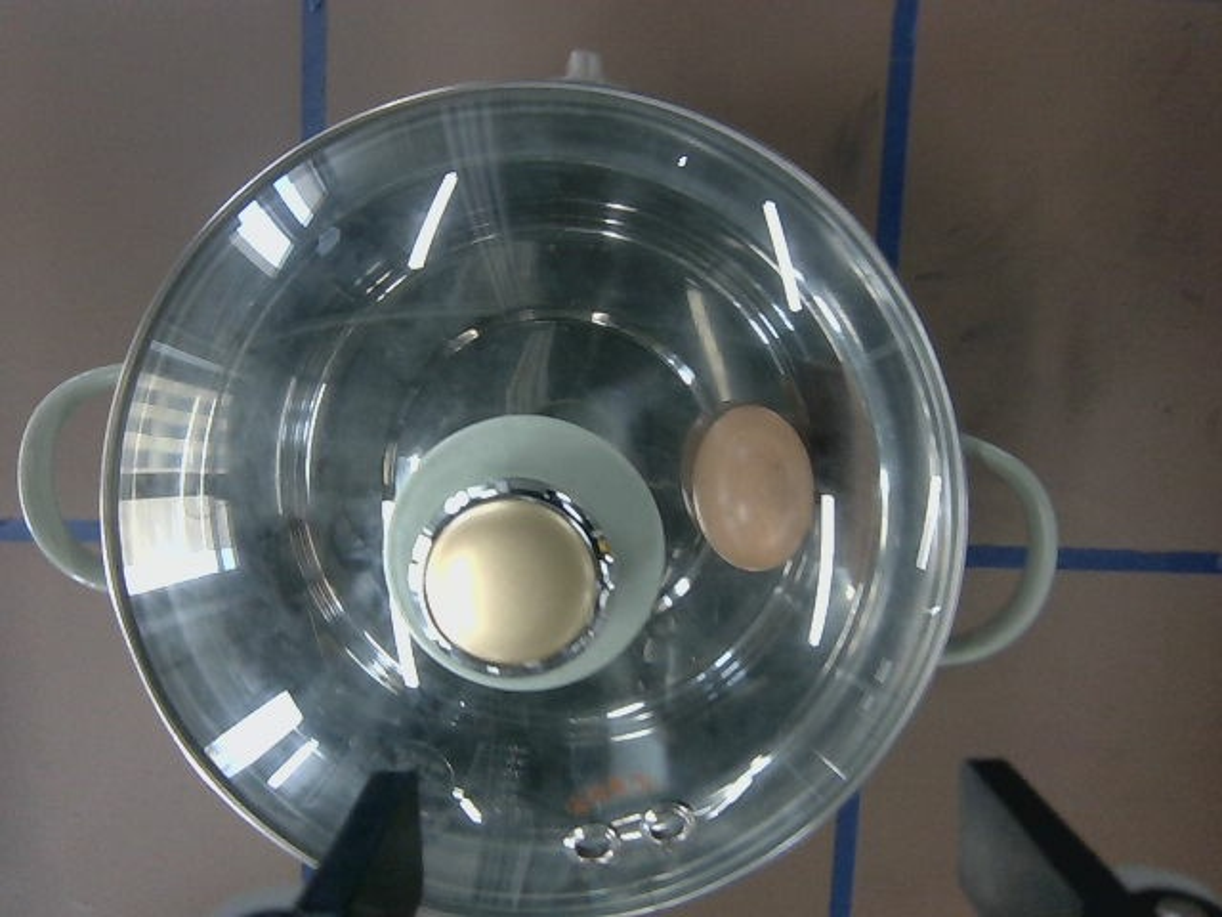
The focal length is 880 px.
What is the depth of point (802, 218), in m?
0.237
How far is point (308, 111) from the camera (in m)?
0.359
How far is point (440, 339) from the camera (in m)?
0.321
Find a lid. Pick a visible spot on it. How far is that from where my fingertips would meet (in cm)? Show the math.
Where the fingertips would meet: pixel (682, 784), depth ≈ 16.0 cm
Lid: pixel (506, 583), depth ≈ 18.1 cm
Ahead = object depth - fingertip depth = 18.1 - 16.0 = 2.1 cm
Right of the fingertips ≈ -3.5 cm
Down from the fingertips ≈ -3.3 cm
Total distance = √(ahead² + right² + down²) = √(2.1² + (-3.5)² + (-3.3)²) = 5.2 cm
